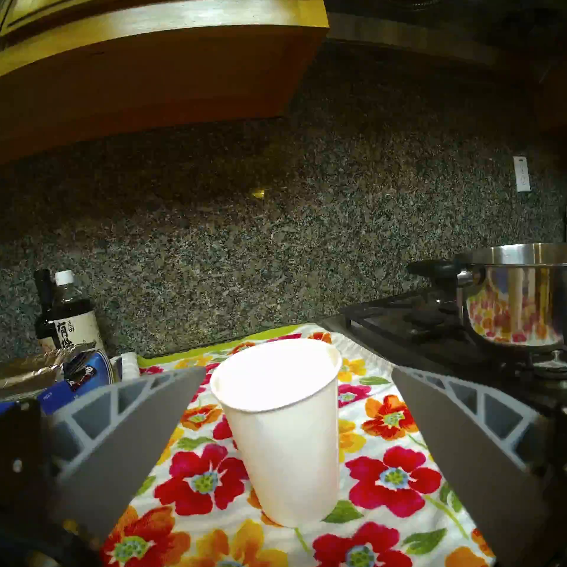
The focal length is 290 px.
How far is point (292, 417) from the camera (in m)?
0.146
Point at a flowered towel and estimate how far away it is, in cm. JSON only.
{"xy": [193, 526], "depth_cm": 17.9}
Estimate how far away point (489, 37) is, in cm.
58.5
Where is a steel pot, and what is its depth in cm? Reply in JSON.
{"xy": [532, 297], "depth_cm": 23.2}
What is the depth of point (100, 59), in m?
0.290
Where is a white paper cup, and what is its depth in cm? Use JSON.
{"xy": [275, 388], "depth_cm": 20.9}
